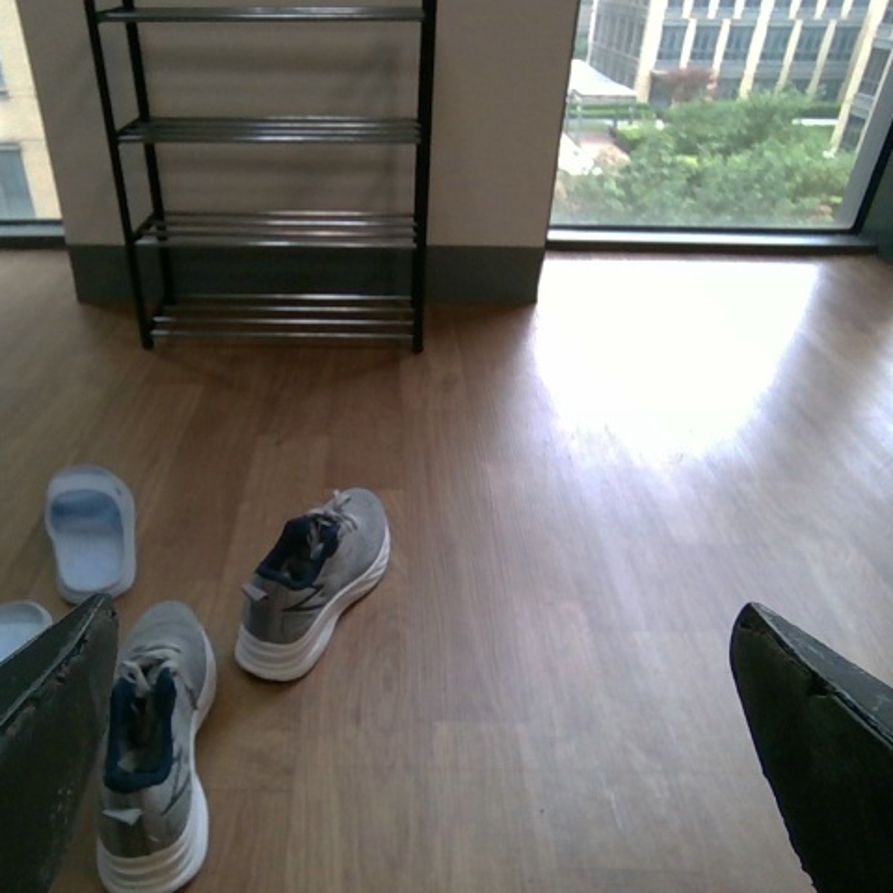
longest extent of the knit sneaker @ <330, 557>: 229 mm
